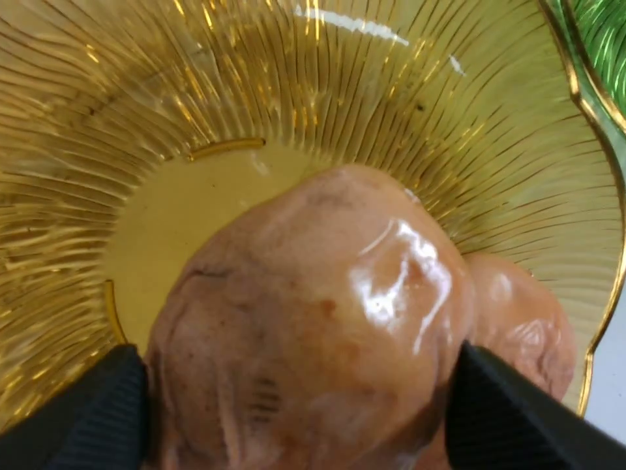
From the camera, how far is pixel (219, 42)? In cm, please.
about 18.3 cm
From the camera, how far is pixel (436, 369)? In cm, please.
about 10.5 cm
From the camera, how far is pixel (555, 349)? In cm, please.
about 15.5 cm
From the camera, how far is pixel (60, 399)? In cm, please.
about 9.0 cm
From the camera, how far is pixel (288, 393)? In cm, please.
about 9.6 cm
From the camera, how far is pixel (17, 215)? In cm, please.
about 17.1 cm
